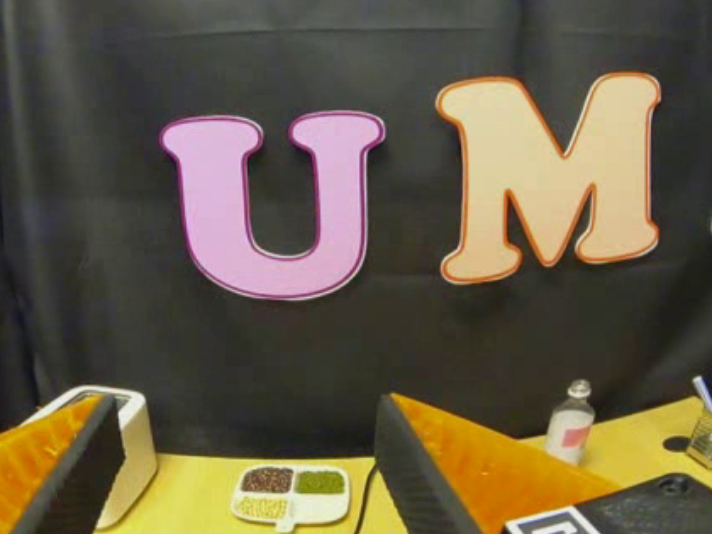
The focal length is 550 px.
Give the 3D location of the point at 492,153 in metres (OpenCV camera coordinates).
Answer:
(0.180, -0.158, 0.673)

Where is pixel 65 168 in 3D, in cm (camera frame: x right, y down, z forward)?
(-42.0, -15.0, 69.2)

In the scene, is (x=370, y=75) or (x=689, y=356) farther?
(x=689, y=356)

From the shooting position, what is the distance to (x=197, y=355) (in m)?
0.76

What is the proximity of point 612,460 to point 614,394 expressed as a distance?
0.14 meters

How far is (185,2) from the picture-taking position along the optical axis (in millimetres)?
629

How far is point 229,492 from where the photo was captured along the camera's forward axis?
0.70m

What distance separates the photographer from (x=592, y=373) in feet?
2.57

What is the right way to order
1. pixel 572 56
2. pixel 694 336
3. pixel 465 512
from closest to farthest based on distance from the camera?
pixel 465 512 < pixel 572 56 < pixel 694 336

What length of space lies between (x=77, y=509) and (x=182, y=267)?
64.7cm

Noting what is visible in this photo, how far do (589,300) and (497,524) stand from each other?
0.72 meters

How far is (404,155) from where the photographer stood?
0.69 m

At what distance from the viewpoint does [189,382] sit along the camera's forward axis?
2.525 feet

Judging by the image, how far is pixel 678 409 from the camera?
0.80m

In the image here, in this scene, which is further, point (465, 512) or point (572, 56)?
point (572, 56)

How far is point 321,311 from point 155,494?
37.9cm

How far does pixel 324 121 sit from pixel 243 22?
0.625 ft

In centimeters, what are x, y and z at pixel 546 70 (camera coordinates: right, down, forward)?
(26.8, -28.2, 65.5)

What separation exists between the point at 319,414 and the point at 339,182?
1.256 feet

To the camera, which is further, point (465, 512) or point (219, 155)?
point (219, 155)

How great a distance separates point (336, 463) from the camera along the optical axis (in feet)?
2.53

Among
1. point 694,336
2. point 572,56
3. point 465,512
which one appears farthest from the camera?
point 694,336

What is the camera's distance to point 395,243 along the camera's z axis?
714mm
